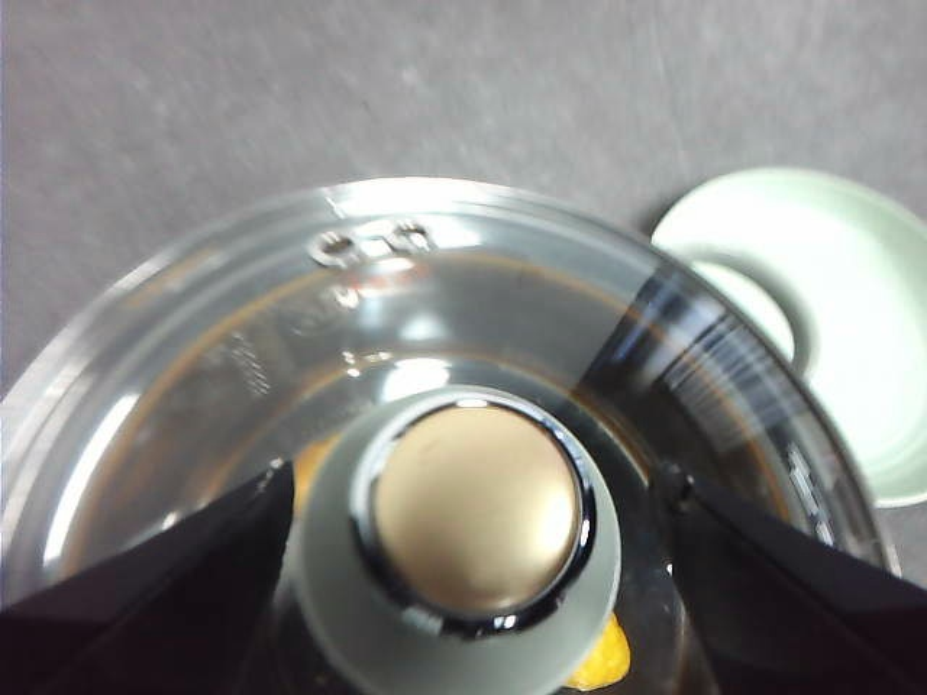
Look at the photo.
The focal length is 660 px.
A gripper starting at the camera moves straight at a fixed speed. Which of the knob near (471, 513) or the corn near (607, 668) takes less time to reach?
the knob
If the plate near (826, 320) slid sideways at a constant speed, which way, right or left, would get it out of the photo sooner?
right
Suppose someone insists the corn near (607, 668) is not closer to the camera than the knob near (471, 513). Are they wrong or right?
right
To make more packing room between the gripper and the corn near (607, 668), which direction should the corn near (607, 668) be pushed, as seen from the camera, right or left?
right
